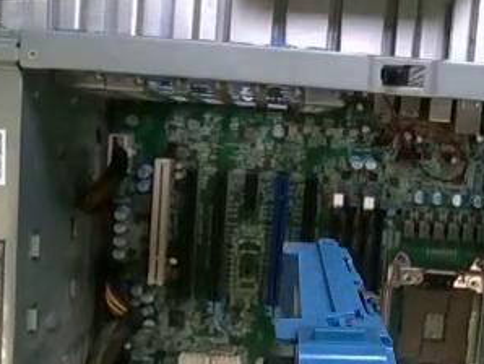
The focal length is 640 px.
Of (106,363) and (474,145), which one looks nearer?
(106,363)

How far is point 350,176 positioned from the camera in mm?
442

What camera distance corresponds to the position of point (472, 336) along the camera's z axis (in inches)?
17.57

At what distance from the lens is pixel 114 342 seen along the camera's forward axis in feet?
1.24

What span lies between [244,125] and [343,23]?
10.3 cm

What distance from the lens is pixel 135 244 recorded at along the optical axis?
1.476ft

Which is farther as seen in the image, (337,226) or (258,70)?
(337,226)

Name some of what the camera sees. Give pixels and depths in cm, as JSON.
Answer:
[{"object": "motherboard", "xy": [305, 226], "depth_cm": 44.1}]

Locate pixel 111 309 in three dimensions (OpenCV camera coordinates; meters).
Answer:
(-0.085, 0.084, 0.424)

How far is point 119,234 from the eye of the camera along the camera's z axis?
448 millimetres

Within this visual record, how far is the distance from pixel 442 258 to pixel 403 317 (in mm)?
50

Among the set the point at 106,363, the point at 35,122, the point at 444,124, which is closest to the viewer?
the point at 35,122

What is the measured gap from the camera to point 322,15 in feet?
1.49

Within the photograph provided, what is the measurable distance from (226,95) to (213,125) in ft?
0.25

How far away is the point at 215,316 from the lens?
1.490 ft

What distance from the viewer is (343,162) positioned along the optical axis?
0.44m

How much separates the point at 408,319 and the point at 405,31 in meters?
0.21

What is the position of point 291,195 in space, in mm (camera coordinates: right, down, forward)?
(35, 10, 446)
